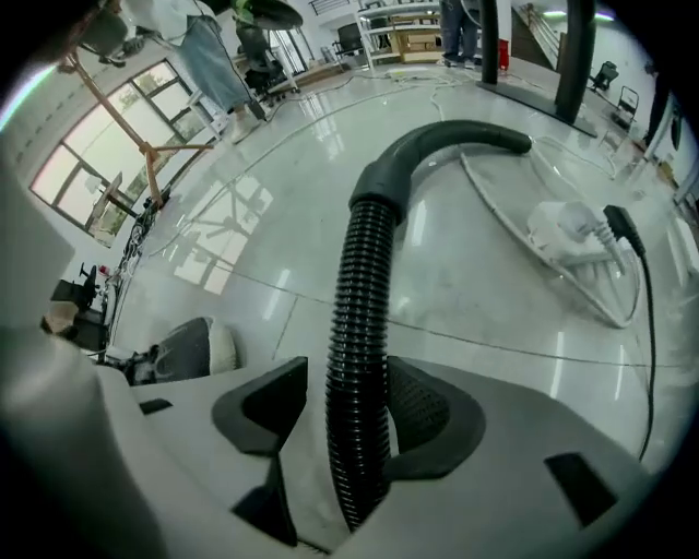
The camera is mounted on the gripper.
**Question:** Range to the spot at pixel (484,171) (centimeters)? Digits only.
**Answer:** 14.5

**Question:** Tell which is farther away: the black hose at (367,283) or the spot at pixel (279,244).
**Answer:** spot at pixel (279,244)

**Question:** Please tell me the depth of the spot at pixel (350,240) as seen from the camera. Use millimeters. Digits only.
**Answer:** 123

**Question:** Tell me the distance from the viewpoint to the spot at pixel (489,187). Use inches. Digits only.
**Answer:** 5.4

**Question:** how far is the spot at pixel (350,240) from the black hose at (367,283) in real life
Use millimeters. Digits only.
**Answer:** 35

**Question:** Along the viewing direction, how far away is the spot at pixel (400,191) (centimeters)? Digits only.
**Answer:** 11.8

